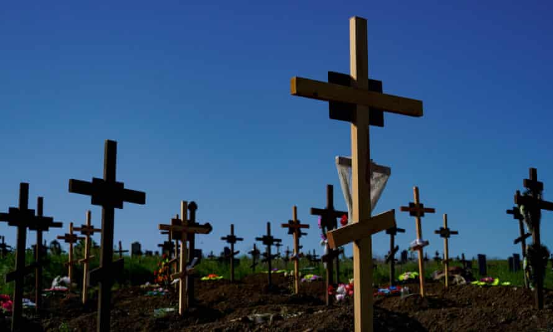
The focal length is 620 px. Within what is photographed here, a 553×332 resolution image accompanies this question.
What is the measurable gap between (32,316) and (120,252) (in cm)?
994

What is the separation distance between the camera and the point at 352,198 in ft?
21.6

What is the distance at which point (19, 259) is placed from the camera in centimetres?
1282

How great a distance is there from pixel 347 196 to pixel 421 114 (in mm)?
1438

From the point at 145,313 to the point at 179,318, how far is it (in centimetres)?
207

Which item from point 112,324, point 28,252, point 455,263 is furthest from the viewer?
point 455,263

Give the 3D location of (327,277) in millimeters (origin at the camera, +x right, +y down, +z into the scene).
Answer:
(1141, 2483, 13727)

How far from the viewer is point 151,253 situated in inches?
1660

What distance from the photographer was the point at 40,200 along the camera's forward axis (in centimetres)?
1570

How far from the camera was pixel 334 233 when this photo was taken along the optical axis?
19.9ft

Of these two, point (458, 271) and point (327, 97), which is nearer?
point (327, 97)

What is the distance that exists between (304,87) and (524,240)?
11.3 m

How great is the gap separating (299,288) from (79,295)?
301 inches

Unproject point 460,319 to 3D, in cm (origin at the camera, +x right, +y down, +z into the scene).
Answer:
(357, 298, 1199)

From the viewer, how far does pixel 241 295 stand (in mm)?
18266

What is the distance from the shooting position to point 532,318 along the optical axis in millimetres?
11484

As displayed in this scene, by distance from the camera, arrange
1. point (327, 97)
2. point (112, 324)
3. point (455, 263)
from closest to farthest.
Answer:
1. point (327, 97)
2. point (112, 324)
3. point (455, 263)

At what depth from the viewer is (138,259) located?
32469 mm

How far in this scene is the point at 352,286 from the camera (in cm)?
1439

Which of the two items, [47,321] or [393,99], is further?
[47,321]

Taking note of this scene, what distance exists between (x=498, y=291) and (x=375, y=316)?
8409mm

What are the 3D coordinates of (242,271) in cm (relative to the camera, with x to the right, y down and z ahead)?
(-157, 481, 2816)

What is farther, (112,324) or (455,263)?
(455,263)
